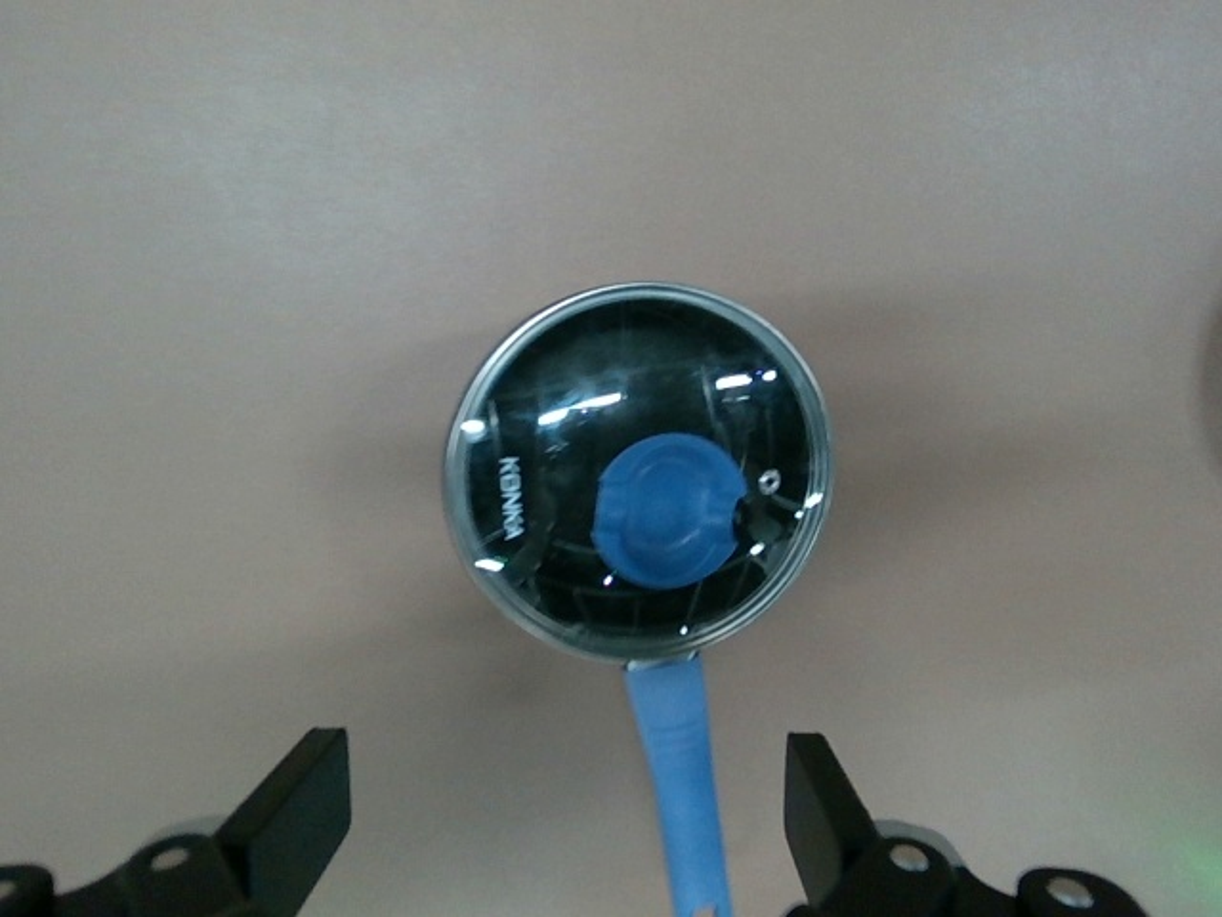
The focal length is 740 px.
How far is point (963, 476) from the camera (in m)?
0.445
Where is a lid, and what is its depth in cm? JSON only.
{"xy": [640, 467], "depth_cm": 28.2}
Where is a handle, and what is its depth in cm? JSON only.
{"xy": [682, 782], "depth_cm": 36.9}
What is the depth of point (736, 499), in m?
0.289
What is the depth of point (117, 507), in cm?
37.3
